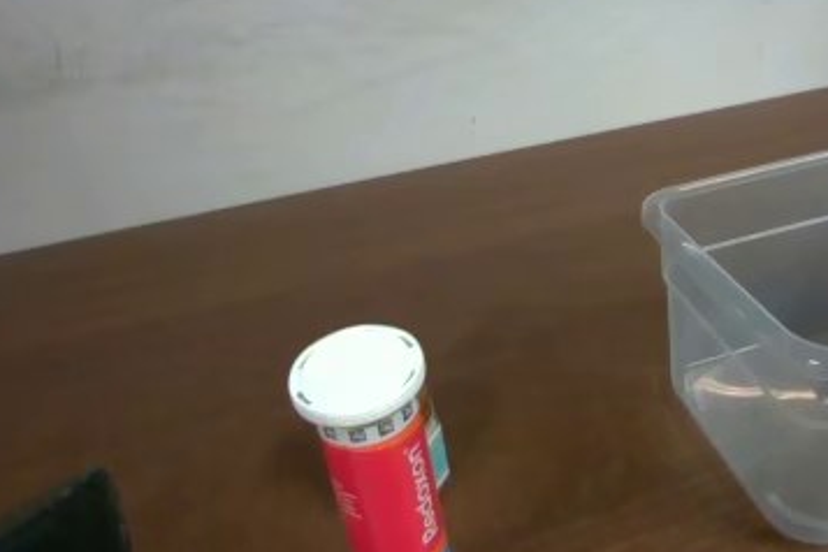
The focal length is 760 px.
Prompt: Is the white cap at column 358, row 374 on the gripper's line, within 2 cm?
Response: no

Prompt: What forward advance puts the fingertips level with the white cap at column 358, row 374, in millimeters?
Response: 79 mm along the approach axis.

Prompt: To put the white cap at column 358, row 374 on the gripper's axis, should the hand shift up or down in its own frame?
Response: Go down.

